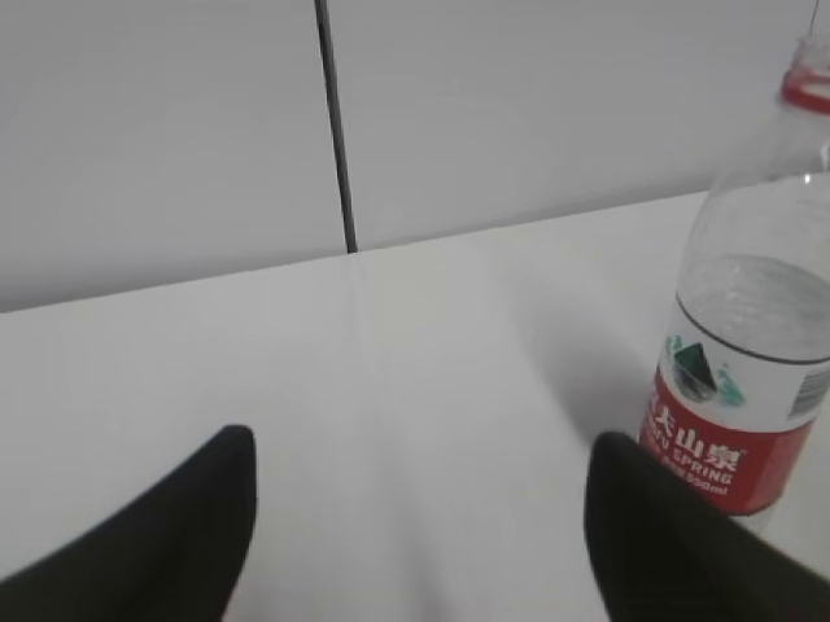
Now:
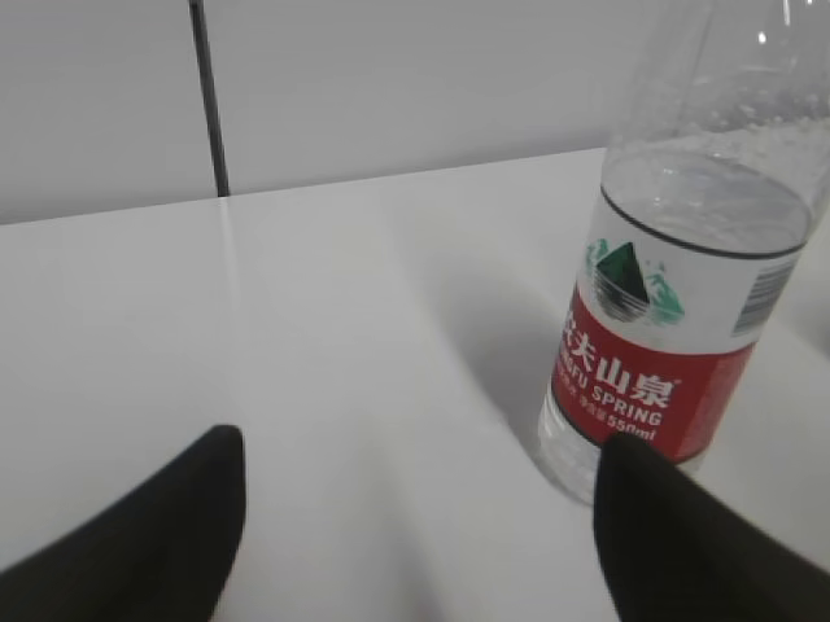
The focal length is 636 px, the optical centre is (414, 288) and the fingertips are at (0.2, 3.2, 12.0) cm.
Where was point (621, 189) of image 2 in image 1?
[692, 301]
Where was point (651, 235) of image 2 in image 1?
[715, 341]
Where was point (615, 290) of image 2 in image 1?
[689, 377]
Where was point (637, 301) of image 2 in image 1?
[706, 388]
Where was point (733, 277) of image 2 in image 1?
[784, 377]
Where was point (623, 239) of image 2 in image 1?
[693, 339]
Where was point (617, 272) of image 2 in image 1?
[690, 364]
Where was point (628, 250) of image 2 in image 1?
[698, 349]
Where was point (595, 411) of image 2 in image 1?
[676, 469]
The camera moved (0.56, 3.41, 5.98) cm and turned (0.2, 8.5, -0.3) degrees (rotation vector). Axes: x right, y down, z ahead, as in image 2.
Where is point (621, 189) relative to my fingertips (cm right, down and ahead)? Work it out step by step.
Match in image 1: (692, 301)
Lens distortion: small
With the camera's turn undone = (692, 301) rotated by (-0.2, -8.5, 0.3) degrees = (586, 304)
Parallax in y = 304 - 189 = 115 px
Pixels from centre = 304 - 288 = 16 px
Depth = (focal length * move down - pixels from centre * move ahead) / parallax = (636 * 3.41 - 16 * 5.98) / 115 = (2168.76 - 95.68) / 115 = 2073.08 / 115 = 18.0 cm
Right of the camera = (x - centre x) * depth / focal length = (621 - 414) * 18.0 / 636 = 5.9 cm
Down from the camera = (y - centre y) * depth / focal length = (189 - 288) * 18.0 / 636 = -2.8 cm
From the fingertips = (right, down, depth) - fingertips = (5.9, -2.8, 18.0) - (0.2, 3.2, 12.0) = (5.7, -6.0, 6.0) cm
Between the fingers? no
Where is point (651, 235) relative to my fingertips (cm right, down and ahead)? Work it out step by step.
Match in image 1: (715, 341)
Lens distortion: small
With the camera's turn undone = (715, 341) rotated by (-0.2, -8.5, 0.3) degrees = (606, 341)
Parallax in y = 341 - 235 = 106 px
Pixels from centre = 341 - 288 = 53 px
Depth = (focal length * move down - pixels from centre * move ahead) / parallax = (636 * 3.41 - 53 * 5.98) / 106 = (2168.76 - 316.94) / 106 = 1851.82 / 106 = 17.5 cm
Right of the camera = (x - centre x) * depth / focal length = (651 - 414) * 17.5 / 636 = 6.5 cm
Down from the camera = (y - centre y) * depth / focal length = (235 - 288) * 17.5 / 636 = -1.5 cm
From the fingertips = (right, down, depth) - fingertips = (6.5, -1.5, 17.5) - (0.2, 3.2, 12.0) = (6.3, -4.7, 5.5) cm
Between the fingers? no
